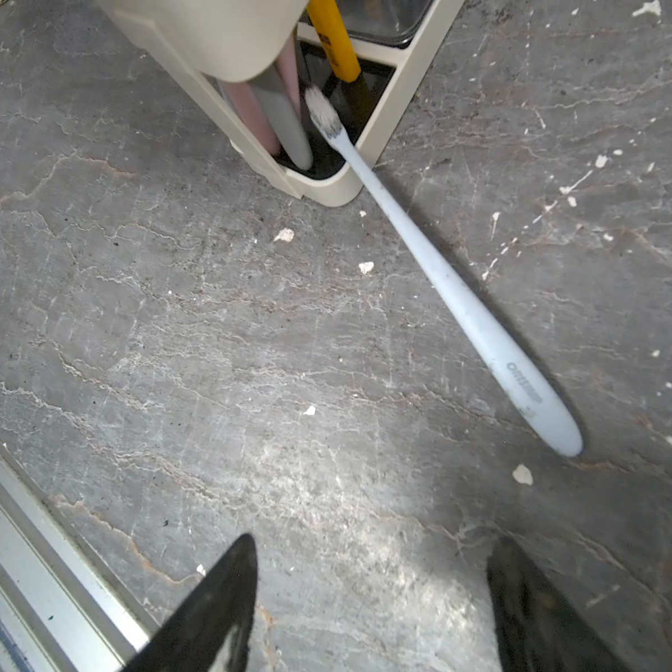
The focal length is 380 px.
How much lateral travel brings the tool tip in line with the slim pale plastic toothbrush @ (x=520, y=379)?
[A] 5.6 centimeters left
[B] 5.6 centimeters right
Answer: [B]
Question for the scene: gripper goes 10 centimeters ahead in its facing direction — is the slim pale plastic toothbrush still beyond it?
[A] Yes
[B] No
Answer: [B]
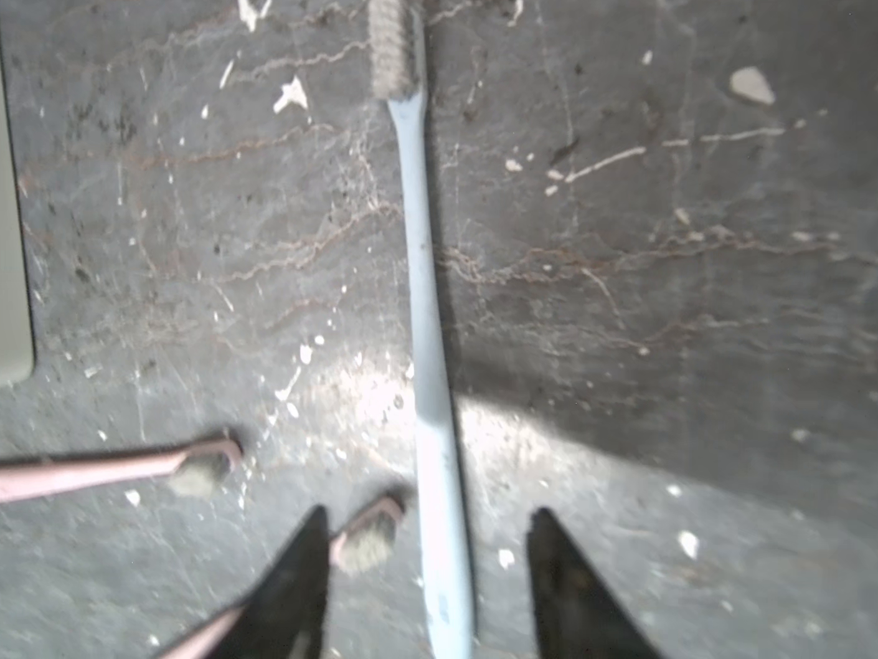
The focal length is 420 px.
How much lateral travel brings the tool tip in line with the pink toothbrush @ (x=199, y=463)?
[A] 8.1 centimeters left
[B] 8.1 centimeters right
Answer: [A]
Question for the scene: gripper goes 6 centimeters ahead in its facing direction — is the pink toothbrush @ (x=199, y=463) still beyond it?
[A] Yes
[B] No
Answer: [B]
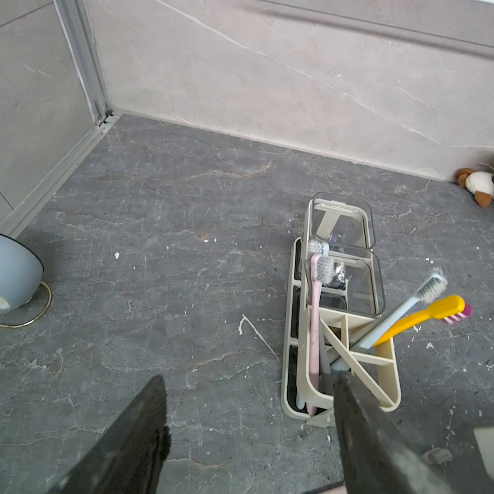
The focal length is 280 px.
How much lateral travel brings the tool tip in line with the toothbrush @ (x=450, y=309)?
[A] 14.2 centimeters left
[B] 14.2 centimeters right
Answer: [B]
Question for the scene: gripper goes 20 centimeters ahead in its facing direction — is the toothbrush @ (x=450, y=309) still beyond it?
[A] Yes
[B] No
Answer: [B]
